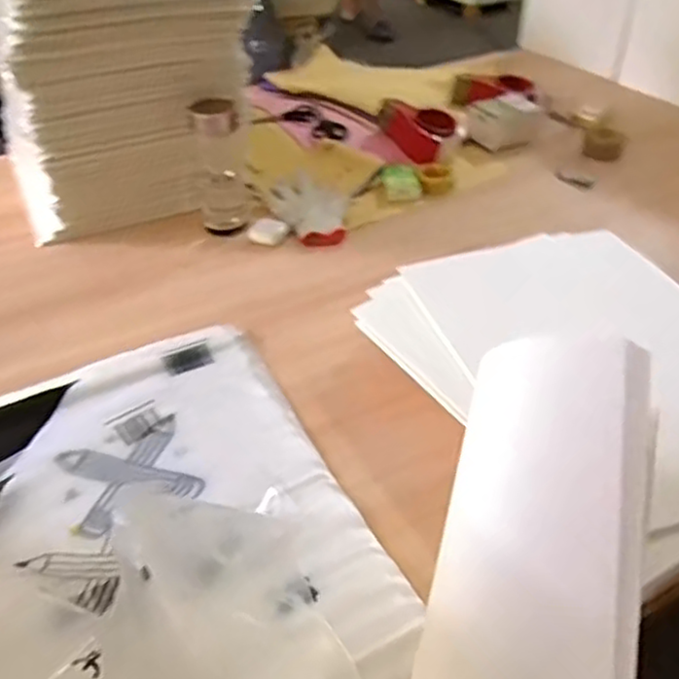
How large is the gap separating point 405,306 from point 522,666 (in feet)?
1.532

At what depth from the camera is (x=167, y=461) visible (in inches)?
28.54

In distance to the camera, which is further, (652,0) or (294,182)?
(652,0)

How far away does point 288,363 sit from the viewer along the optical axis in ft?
2.783

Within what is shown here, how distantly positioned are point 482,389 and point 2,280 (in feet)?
2.594

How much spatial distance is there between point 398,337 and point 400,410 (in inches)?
3.32

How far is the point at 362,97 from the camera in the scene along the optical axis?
1706 mm

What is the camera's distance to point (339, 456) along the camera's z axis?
75.0cm

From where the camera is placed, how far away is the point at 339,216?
3.657 feet

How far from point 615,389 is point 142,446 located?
0.479 meters

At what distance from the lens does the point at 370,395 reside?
798 mm

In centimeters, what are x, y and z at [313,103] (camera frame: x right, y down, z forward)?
(-5.0, -46.0, 138.3)

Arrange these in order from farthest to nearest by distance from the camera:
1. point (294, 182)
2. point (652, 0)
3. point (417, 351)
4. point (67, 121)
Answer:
point (652, 0)
point (294, 182)
point (67, 121)
point (417, 351)

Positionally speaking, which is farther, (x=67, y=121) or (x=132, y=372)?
(x=67, y=121)

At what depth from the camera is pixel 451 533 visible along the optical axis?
48.3cm

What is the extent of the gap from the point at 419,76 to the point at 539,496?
54.77 inches

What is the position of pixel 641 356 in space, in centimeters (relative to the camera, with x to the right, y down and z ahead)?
(20.5, 1.2, 48.2)

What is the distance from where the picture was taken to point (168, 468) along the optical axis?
2.355 feet

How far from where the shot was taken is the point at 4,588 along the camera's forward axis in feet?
1.926

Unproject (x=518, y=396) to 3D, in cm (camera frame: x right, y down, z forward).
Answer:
(13.2, 4.2, 52.2)

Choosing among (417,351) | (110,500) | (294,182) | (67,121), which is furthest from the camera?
(294,182)

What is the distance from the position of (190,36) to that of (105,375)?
48.8 cm

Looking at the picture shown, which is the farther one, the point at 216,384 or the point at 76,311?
the point at 76,311
